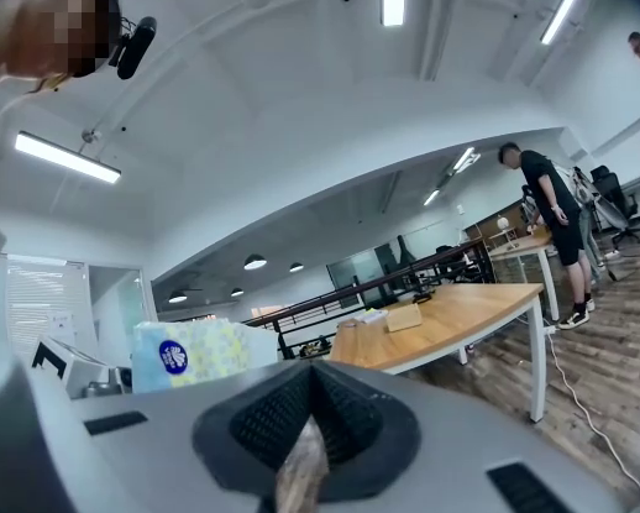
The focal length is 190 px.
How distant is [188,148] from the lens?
7.658 feet

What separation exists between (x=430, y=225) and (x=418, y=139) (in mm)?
6147

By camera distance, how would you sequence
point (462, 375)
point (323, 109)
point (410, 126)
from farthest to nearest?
point (323, 109), point (410, 126), point (462, 375)

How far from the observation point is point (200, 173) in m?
2.483

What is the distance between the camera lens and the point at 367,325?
117.1 cm

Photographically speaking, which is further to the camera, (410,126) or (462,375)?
(410,126)

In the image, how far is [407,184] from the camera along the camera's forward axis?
5.705 meters

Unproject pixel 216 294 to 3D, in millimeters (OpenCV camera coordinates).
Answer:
(-3781, 1387, 6176)

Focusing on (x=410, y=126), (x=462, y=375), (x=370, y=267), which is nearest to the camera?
(x=462, y=375)

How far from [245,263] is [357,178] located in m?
2.918

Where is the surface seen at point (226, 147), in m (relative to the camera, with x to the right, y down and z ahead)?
(-1.389, -1.674, 2.435)

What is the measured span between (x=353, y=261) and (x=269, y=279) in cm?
371.9

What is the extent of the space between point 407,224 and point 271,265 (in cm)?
576.4

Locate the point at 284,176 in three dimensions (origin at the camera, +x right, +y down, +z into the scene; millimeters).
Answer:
(-426, -999, 2196)

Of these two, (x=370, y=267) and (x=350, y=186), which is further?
(x=370, y=267)

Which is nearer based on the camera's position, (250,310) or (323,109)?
(323,109)

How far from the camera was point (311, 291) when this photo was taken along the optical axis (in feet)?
24.487

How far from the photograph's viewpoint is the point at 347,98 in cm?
222.0

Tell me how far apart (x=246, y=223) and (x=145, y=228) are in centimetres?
226.3

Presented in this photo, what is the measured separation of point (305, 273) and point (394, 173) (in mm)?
4856

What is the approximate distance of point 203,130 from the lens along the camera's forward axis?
2217 millimetres

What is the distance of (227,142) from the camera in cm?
243.6

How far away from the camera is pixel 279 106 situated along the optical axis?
2348 millimetres
